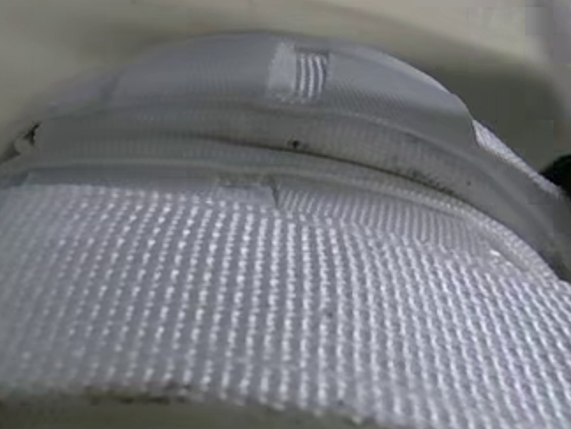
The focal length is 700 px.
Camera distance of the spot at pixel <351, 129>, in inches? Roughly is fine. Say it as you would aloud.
three inches
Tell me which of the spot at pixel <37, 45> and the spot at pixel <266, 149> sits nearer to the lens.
the spot at pixel <266, 149>
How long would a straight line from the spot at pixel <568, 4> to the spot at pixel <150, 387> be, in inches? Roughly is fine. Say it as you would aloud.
three inches
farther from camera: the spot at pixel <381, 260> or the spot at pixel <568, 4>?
the spot at pixel <568, 4>
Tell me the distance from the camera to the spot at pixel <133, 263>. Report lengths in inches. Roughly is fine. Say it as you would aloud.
two inches
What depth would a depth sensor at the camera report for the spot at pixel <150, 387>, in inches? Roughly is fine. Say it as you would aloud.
two inches
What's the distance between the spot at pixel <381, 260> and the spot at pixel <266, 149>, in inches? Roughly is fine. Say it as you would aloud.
one inch
